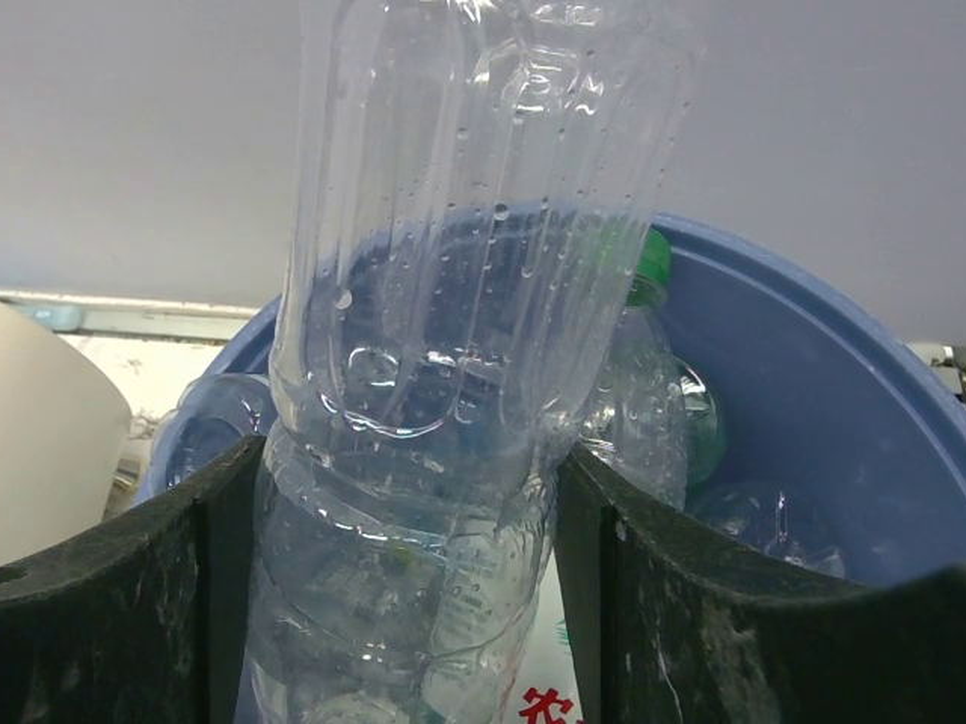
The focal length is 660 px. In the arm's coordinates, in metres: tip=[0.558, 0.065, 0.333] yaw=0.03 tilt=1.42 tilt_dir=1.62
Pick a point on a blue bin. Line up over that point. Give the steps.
Blue bin: pixel (852, 429)
Spot straight below the gripper: (407, 450)
Offset right in the image ~ 0.132 m
Offset up in the image ~ 0.026 m
Image right, in the arm's axes = (cos(yaw), sin(yaw)) = (cos(0.03), sin(0.03)) = (1.000, 0.030)
Image up, in the arm's axes = (-sin(yaw), cos(yaw)) = (-0.030, 1.000)
Move = offset right * image right + offset up * image up = 0.132 * (1.000, 0.030) + 0.026 * (-0.030, 1.000) = (0.131, 0.030) m
New position = tip + move = (0.558, 0.065) + (0.131, 0.030) = (0.689, 0.095) m
Length of the move = sqrt(0.131**2 + 0.030**2) = 0.134 m
Lined up to begin with (within 0.02 m)? 0.134 >= 0.02, so no
